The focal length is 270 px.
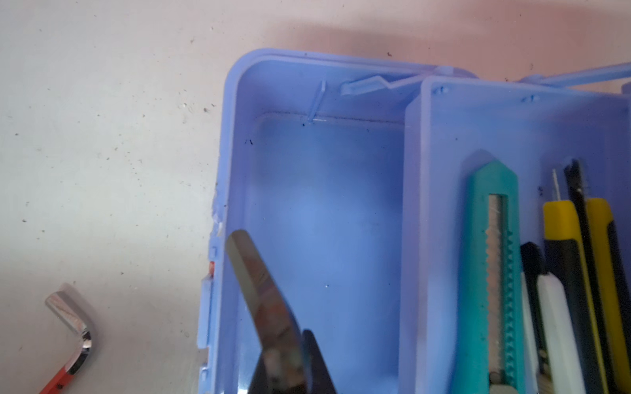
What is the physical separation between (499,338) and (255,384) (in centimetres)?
13.0

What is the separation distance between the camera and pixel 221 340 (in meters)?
0.14

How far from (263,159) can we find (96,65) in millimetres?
154

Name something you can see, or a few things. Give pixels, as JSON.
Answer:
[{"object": "dark hex key", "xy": [256, 286]}]

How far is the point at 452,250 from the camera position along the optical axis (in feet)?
0.49

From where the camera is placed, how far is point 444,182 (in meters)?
0.15

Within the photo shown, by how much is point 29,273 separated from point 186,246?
0.394 feet

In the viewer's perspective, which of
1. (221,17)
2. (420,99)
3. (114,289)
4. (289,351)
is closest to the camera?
(289,351)

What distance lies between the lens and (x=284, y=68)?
0.15m

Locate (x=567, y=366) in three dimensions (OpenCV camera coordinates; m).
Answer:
(0.114, 0.072, 0.136)

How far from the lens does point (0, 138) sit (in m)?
0.18

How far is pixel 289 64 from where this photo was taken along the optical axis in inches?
5.74

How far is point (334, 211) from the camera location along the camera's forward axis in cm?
21.7

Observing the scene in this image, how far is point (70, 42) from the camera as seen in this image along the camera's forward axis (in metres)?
0.19

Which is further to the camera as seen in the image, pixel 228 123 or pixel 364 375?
pixel 364 375

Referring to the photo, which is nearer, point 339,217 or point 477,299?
point 477,299

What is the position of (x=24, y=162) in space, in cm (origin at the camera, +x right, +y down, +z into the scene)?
(-22.8, -2.5, 18.2)
